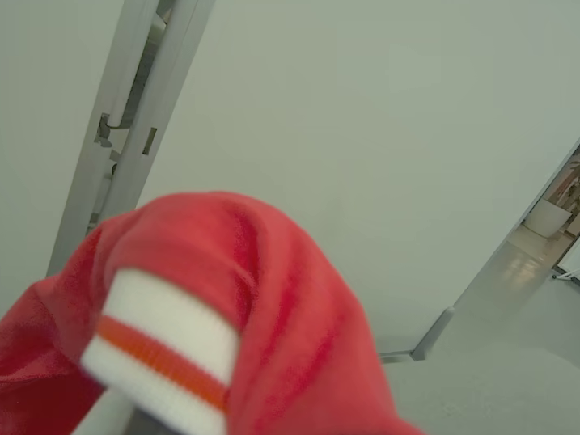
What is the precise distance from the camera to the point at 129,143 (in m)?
0.427

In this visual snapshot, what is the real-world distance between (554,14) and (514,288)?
87.03 inches

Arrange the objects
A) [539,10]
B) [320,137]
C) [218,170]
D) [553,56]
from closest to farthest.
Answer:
[218,170] → [320,137] → [539,10] → [553,56]

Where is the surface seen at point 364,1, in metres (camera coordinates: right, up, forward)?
(0.093, 0.269, 0.490)

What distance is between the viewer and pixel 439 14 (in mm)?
567

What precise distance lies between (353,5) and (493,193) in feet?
1.993

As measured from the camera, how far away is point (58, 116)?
1.210 ft

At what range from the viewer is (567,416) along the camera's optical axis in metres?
0.654

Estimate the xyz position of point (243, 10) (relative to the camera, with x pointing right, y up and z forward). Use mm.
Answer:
(-49, 226, 415)

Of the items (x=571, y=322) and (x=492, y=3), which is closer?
(x=492, y=3)

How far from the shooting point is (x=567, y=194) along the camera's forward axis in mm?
3937

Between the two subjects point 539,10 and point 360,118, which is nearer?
point 360,118

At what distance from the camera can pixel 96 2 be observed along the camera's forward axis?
0.335m

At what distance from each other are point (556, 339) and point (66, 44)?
2.472 m

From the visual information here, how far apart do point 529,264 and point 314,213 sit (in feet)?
10.268

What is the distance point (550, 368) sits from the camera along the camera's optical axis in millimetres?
802

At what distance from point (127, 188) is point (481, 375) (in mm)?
557

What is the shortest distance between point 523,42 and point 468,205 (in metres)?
0.333

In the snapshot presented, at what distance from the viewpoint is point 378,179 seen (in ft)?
2.254

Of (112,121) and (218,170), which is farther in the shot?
(218,170)

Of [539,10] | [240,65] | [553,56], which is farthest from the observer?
[553,56]

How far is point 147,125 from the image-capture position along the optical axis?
430 millimetres

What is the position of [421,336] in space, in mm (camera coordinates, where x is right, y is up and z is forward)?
(353, -323, 1155)
